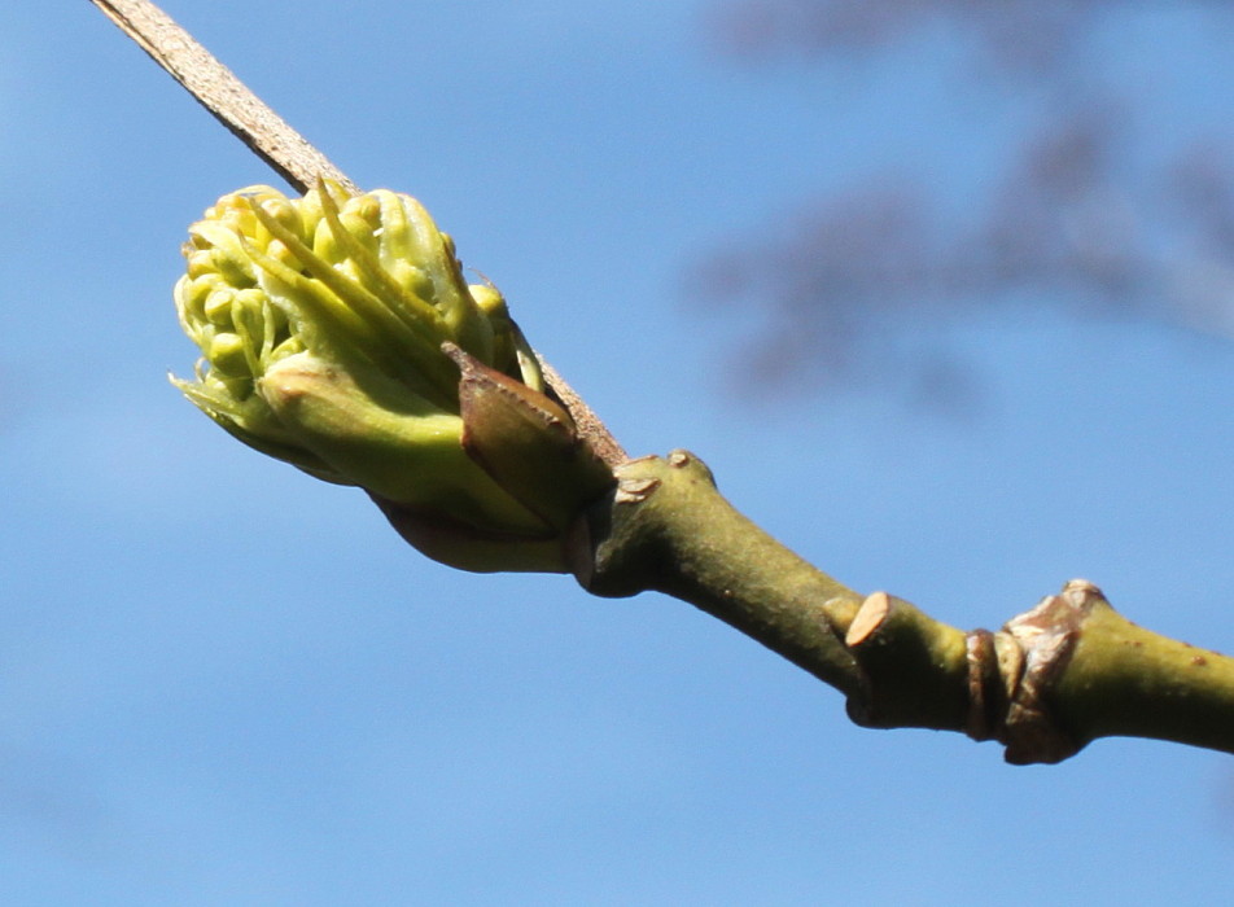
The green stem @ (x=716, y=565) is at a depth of 4.0 in.
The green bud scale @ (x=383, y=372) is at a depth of 4.3 in.
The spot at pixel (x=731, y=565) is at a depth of 4.0 in.
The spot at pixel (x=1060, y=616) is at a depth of 3.9 in.
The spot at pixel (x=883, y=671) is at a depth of 3.8 in.
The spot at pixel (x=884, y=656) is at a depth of 3.8 in.
